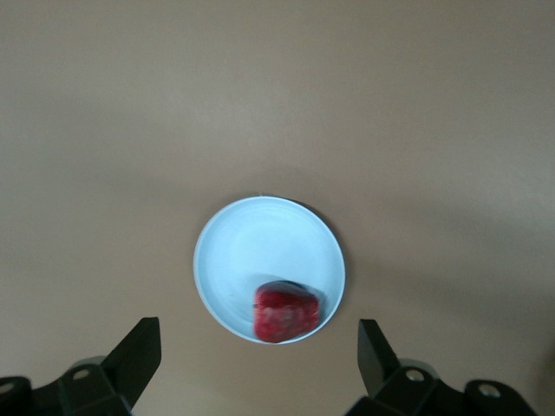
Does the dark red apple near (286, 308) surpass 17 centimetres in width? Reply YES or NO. NO
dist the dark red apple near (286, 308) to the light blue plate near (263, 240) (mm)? 92 millimetres
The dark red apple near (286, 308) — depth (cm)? 40.3 centimetres
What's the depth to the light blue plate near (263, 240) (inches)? 17.4 inches
